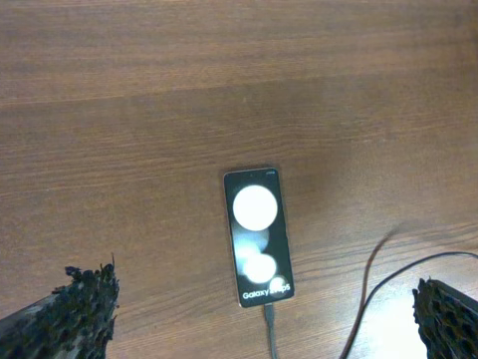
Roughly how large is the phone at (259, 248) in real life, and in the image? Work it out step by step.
Real size ≈ 16.5 cm
Endpoints: (249, 169), (267, 303)
Size in pixels = sqrt((267 - 249)^2 + (303 - 169)^2) = 135 px
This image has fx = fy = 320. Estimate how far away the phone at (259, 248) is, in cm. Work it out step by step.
Depth = focal length * real size / size in pixels = 320 * 16.5 / 135 = 39.1 cm
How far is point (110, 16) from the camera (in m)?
0.398
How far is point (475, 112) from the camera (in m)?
0.521
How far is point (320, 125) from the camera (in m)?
0.449
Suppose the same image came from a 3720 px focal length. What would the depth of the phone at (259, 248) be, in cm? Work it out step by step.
Depth = focal length * real size / size in pixels = 3720 * 16.5 / 135 = 454.7 cm
